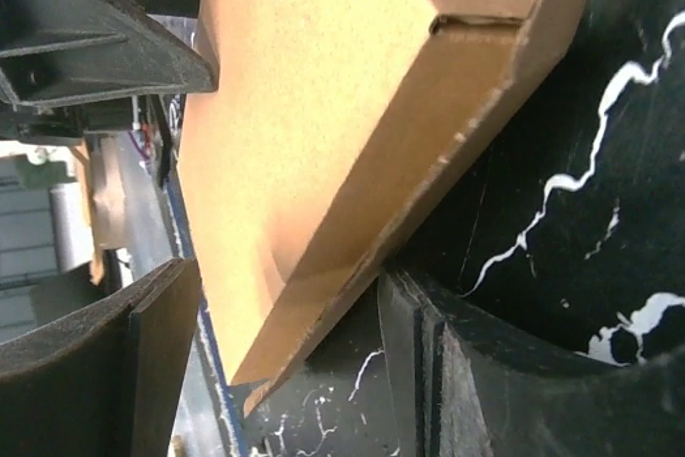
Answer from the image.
[request] I need to know whether the thin brown corrugated-cardboard paper box located at column 377, row 31 is less than 47 millimetres from the hand's fingertips. (Y/N)
[reply] N.
